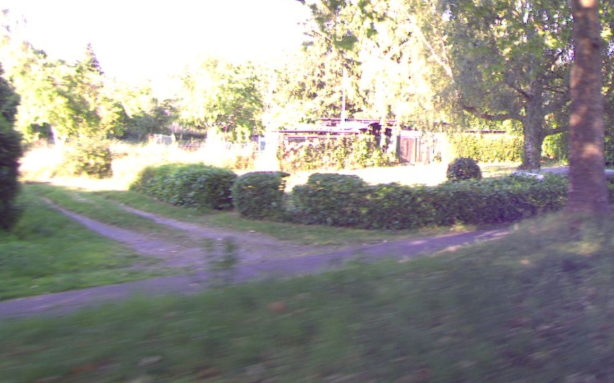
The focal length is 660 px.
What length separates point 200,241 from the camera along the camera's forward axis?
46.9 feet

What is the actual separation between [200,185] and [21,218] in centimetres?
470

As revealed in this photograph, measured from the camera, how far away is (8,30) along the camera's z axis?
83.0 metres

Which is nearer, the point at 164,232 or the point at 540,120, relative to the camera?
the point at 164,232

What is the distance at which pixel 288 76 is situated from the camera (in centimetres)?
5498

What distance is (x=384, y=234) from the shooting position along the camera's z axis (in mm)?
14585

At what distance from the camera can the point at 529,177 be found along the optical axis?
56.7 ft

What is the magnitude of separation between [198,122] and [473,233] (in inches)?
1282

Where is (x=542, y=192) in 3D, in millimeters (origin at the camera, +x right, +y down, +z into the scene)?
(6148, 57, 16629)

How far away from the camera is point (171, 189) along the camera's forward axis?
1985 centimetres

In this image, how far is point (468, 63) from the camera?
1905 centimetres

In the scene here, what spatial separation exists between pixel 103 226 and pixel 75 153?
391 inches

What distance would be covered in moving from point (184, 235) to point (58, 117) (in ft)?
63.6

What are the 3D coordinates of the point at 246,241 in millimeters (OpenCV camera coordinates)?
(-1213, 999, 14428)

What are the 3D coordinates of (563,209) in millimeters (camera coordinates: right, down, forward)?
(3675, 271, 9115)

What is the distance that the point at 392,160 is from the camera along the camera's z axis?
110 ft

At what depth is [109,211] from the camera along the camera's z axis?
1842 cm

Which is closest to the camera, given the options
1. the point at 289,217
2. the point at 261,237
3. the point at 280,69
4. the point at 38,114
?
the point at 261,237

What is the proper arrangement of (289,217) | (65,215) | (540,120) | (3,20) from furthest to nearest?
(3,20) > (540,120) > (65,215) > (289,217)

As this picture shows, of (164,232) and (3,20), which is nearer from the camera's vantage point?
(164,232)

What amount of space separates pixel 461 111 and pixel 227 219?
9064 mm

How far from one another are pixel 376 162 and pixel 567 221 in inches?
959
